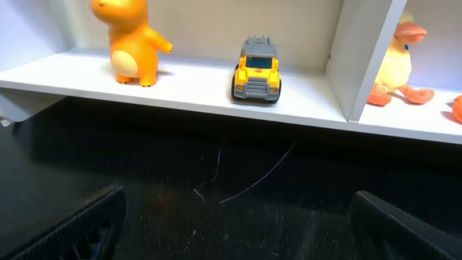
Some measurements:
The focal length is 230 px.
If you subtract the horizontal image position of the yellow toy truck from that of the orange toy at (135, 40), measured from the left edge, is the result positive? Answer: no
Should a rope on the orange toy be pulled leftwards to centre it in the frame? Answer: no
From the camera's view, which side of the yellow plush duck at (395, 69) should you push, left or right, to slide it away from the yellow toy truck? Answer: left
Mirror this picture across its vertical midline: is the yellow plush duck now left or right of centre? Answer: left
